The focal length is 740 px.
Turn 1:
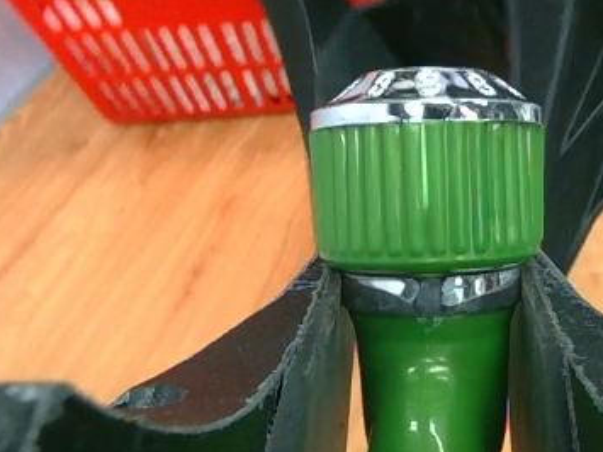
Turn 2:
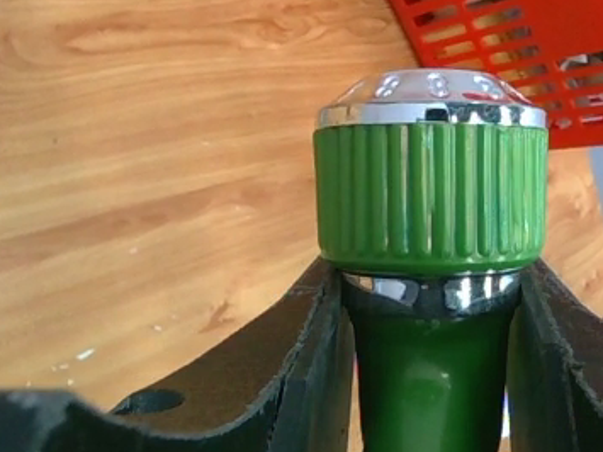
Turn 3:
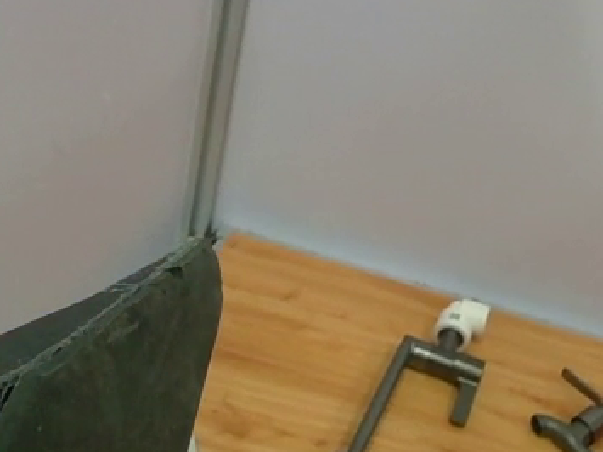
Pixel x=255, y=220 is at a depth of 90cm.
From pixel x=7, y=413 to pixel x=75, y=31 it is 49cm.
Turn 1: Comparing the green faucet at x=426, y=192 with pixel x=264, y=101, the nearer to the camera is the green faucet at x=426, y=192.
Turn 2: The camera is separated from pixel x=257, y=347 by 9cm.
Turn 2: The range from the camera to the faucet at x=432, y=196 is 10cm.
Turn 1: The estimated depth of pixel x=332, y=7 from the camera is 23cm.
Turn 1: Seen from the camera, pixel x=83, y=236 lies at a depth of 60cm.
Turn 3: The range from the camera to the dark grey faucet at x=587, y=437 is 64cm.
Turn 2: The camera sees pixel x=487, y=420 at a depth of 11cm.
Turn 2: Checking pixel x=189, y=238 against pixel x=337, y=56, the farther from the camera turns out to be pixel x=337, y=56.
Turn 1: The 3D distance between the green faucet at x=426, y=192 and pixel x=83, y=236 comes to 53cm.
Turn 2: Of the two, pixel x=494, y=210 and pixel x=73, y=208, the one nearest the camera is pixel x=494, y=210.
